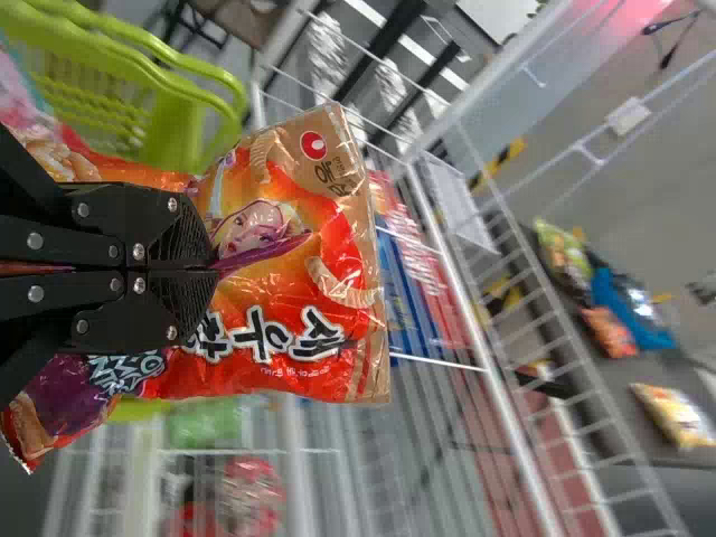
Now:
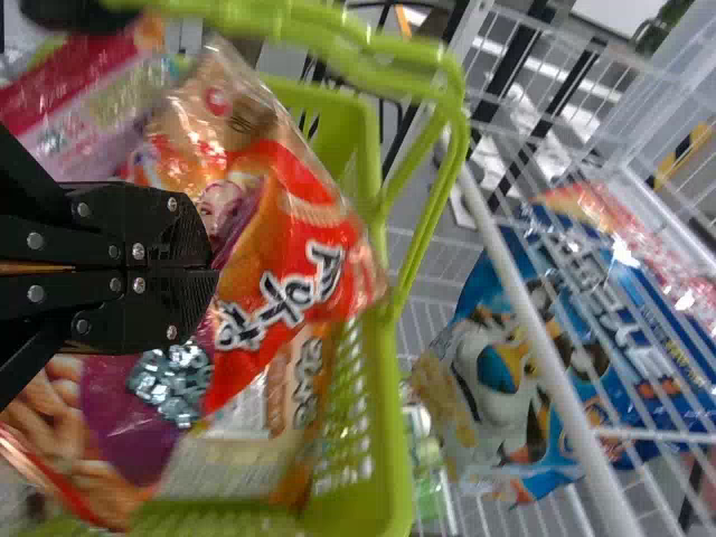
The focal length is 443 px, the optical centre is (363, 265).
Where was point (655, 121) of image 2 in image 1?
[433, 133]
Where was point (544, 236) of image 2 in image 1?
hidden
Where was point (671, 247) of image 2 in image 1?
[420, 231]
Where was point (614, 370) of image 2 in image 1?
hidden
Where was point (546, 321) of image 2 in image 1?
hidden
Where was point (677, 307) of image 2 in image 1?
[408, 273]
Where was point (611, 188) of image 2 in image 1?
[394, 178]
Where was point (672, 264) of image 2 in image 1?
[416, 243]
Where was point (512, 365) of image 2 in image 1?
hidden
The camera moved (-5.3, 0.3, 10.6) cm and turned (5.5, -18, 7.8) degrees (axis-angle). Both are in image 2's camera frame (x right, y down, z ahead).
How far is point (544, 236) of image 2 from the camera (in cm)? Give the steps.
Same point in image 1: hidden, so can't triangulate
Estimated depth ≈ 42.9 cm
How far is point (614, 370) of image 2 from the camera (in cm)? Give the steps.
Same point in image 1: hidden, so can't triangulate
Estimated depth ≈ 37.2 cm
